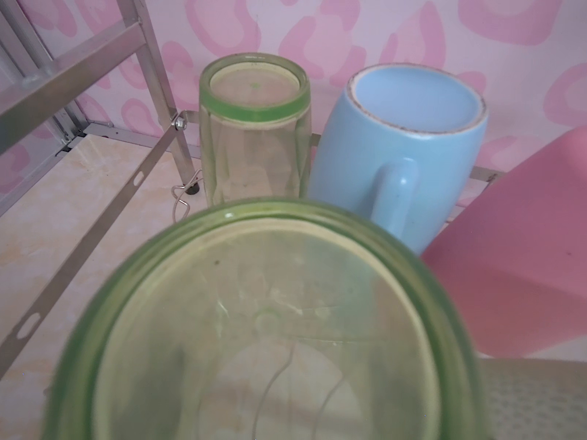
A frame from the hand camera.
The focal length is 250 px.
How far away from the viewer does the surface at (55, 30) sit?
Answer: around 25.3 cm
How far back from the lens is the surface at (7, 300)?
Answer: around 18.6 cm
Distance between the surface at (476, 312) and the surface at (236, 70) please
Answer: around 18.3 cm
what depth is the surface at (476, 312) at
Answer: around 14.1 cm
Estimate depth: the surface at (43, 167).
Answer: around 31.6 cm
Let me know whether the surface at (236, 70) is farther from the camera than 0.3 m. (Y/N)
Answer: N
